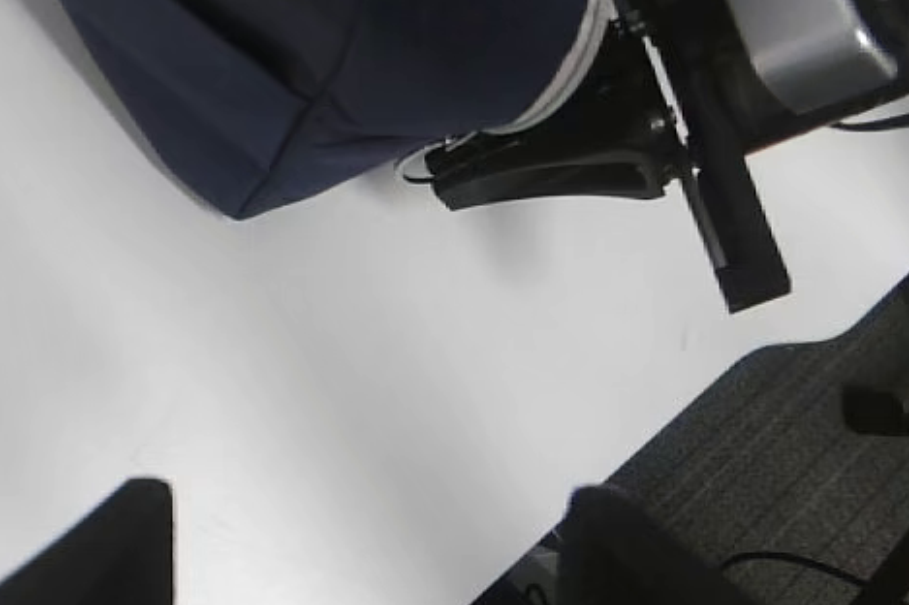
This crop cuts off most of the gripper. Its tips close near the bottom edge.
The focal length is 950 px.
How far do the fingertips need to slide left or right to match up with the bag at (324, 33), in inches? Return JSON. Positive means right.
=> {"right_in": -0.5}
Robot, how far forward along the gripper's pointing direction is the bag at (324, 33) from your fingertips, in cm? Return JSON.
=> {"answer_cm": 12.5}
